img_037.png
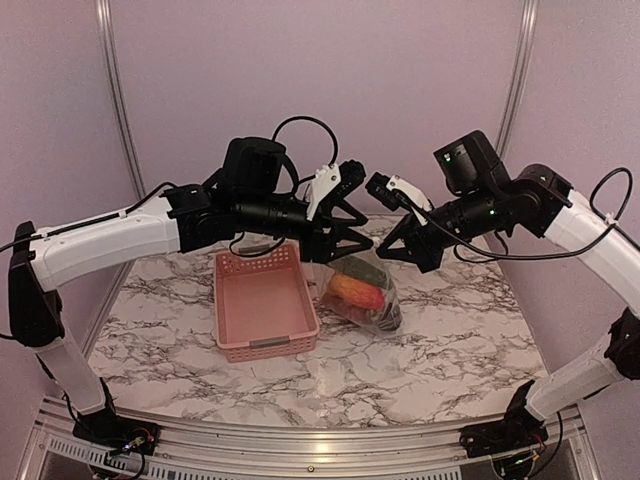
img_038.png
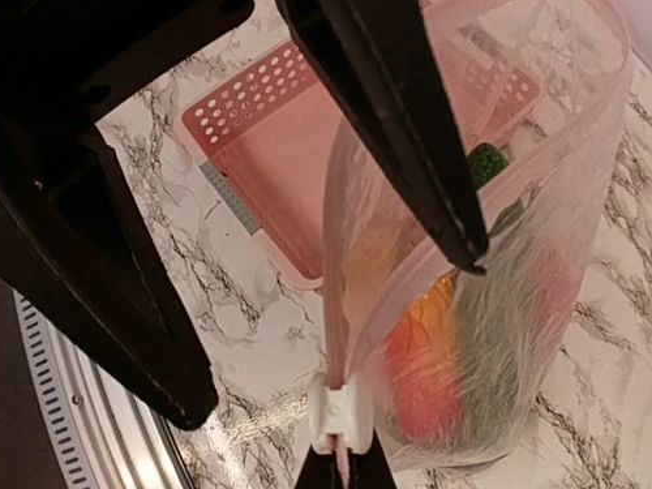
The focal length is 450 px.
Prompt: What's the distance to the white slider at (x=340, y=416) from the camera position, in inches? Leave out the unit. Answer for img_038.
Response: 3.1

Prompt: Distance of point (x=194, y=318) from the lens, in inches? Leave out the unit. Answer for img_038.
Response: 16.1

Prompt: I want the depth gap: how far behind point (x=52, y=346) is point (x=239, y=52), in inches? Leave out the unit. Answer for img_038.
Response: 4.0

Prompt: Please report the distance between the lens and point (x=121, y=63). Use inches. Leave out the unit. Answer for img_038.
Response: 3.5

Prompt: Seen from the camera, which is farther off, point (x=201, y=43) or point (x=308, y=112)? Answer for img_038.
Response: point (x=308, y=112)

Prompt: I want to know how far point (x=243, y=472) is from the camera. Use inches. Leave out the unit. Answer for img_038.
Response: 14.3

